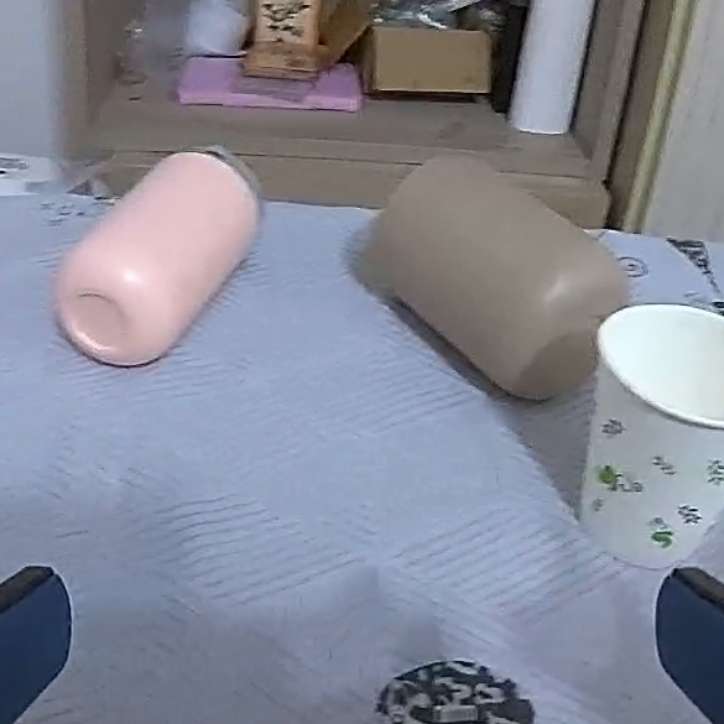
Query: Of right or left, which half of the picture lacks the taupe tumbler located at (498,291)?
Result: left
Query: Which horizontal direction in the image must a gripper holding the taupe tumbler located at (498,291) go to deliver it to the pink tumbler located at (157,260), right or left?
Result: left
